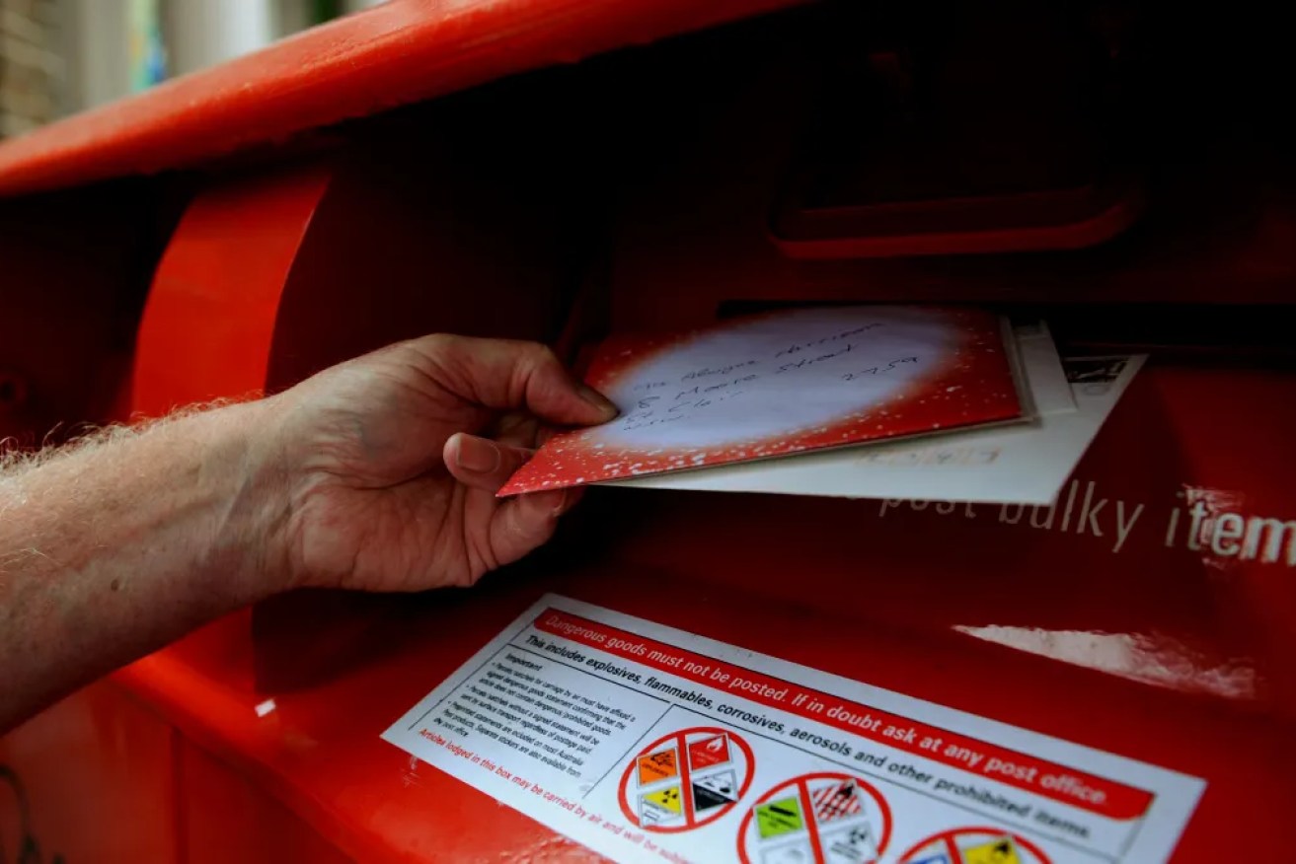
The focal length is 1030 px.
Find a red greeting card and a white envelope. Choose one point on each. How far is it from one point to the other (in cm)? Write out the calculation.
Red greeting card: at (783, 392), depth ≈ 34.7 cm
White envelope: at (954, 455), depth ≈ 28.5 cm
Difference across the image ≈ 4.4 cm
Depth difference = 34.7 - 28.5 = 6.2 cm
Distance = √(difference across the image² + depth difference²) = √(4.4² + 6.2²) = 7.6 cm
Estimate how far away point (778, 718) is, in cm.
32.2
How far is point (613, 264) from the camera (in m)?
0.49
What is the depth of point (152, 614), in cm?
39.3
